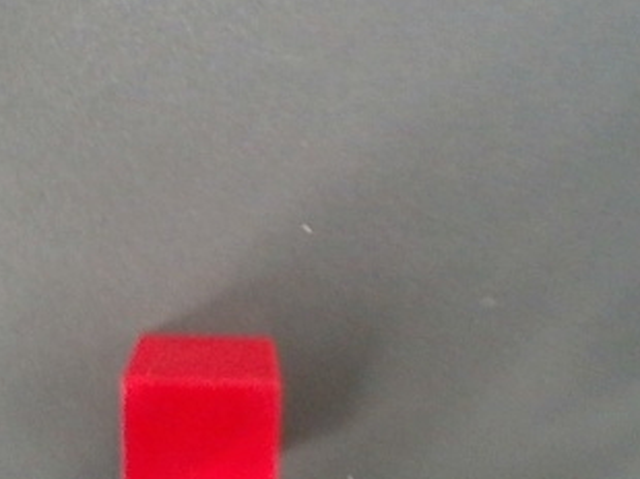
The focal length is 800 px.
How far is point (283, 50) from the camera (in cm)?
18.8
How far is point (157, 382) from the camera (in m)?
0.161
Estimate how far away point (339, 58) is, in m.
0.189
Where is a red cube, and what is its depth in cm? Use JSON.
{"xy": [199, 393], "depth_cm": 16.1}
